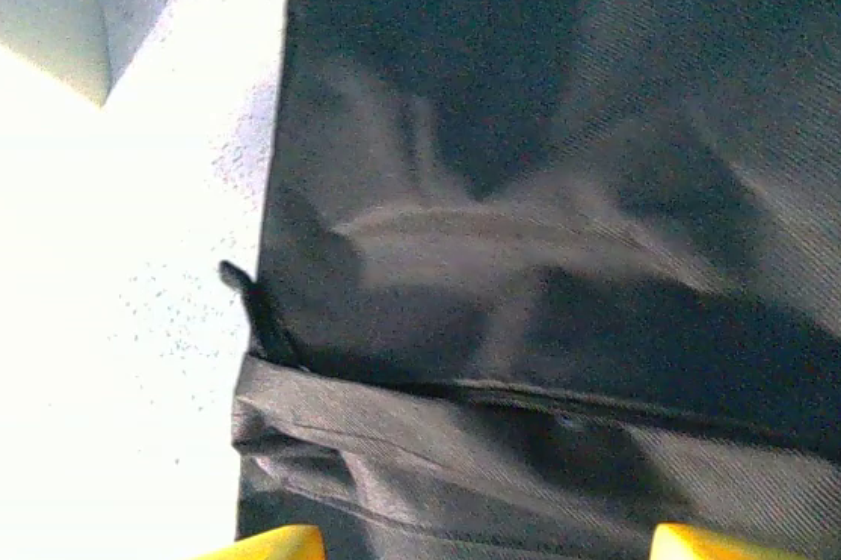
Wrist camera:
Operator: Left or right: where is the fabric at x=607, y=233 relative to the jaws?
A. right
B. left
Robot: A
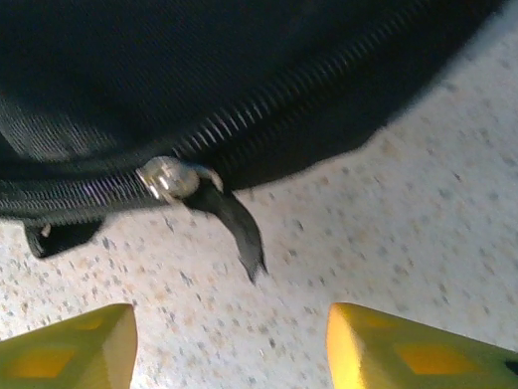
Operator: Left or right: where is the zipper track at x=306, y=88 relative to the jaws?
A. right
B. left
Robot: A
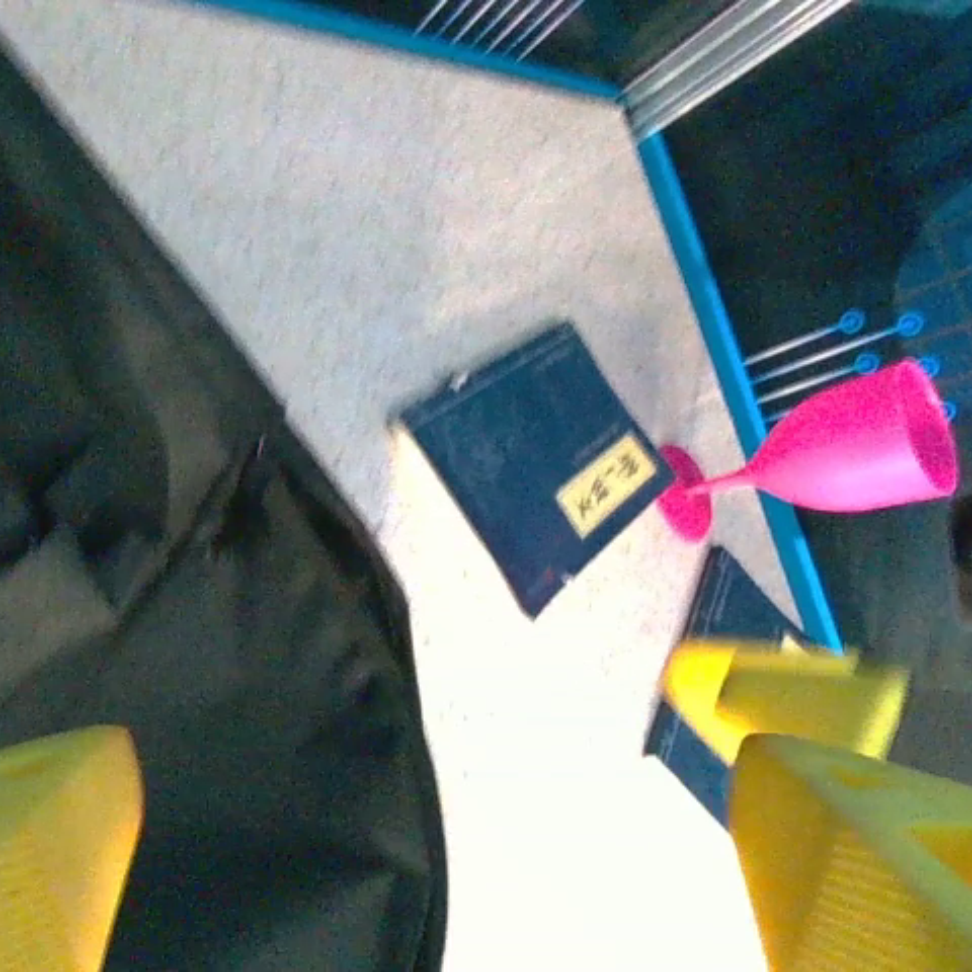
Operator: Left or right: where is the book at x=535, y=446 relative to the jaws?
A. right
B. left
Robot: A
